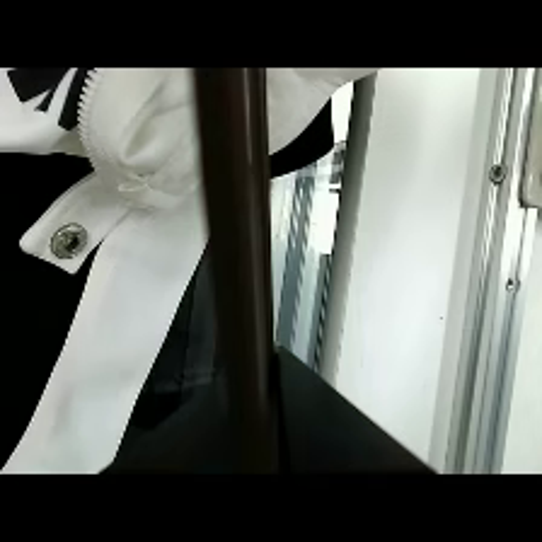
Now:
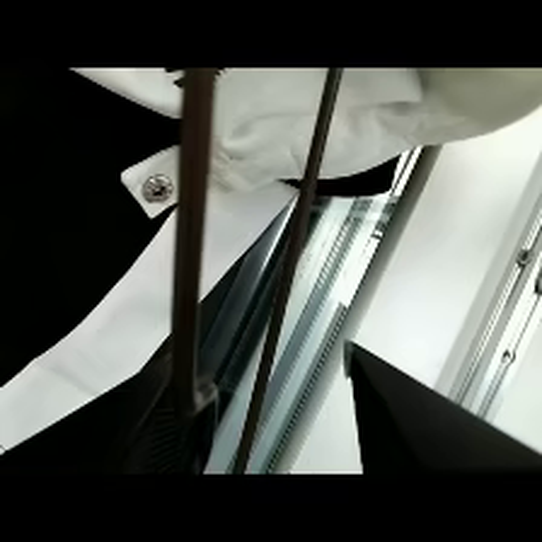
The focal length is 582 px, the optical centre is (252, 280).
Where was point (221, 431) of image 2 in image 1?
hidden
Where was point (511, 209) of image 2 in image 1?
[464, 126]
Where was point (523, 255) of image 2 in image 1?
[496, 171]
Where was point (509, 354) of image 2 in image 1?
[512, 282]
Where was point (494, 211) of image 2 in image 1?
[448, 135]
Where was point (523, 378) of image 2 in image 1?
[534, 300]
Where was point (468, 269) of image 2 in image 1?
[440, 207]
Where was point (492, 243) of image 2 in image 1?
[456, 169]
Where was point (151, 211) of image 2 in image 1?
[70, 267]
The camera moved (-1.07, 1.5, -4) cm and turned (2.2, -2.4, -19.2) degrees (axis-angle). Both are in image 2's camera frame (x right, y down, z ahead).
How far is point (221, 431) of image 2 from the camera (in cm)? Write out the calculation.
In image 1: hidden, so can't triangulate
Estimated depth ≈ 29.5 cm
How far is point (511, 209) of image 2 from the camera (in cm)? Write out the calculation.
In image 1: (464, 126)
Lens distortion: small
Corrected for the turn = (464, 126) rotated by (-2.2, 2.4, 19.2) degrees = (526, 230)
Shift in y = 230 − 209 = 21 px
Pixels from centre = 230 − 280 = -50 px
Depth = (focal length × move down − pixels from centre × move ahead) / shift = (582 × 1.5 − (-50) × (-4)) / 21 = (873 − 200) / 21 = 673 / 21 = 32.0 cm
